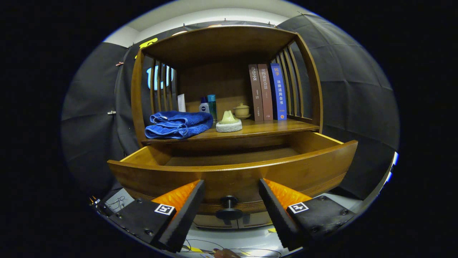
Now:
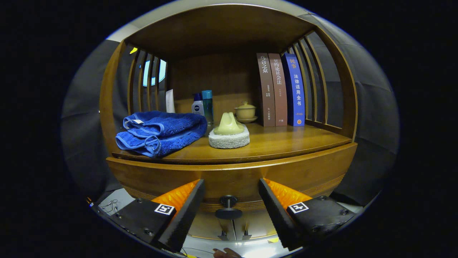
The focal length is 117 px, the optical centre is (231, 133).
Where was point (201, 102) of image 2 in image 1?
[206, 104]
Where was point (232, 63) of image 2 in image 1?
[230, 72]
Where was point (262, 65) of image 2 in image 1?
[252, 75]
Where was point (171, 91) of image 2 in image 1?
[182, 95]
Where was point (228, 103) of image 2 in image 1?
[227, 104]
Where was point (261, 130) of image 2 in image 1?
[253, 123]
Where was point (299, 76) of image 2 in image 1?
[281, 81]
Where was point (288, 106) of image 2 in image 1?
[273, 105]
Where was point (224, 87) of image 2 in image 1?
[224, 91]
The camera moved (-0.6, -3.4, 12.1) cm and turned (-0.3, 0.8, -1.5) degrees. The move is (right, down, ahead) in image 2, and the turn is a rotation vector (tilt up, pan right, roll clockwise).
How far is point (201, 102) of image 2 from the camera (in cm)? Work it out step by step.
Match in image 1: (206, 104)
Lens distortion: too large to triangulate
Depth by eye ≈ 41.7 cm
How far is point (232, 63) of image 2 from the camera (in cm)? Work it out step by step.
Match in image 1: (230, 72)
Lens distortion: too large to triangulate
Depth by eye ≈ 42.4 cm
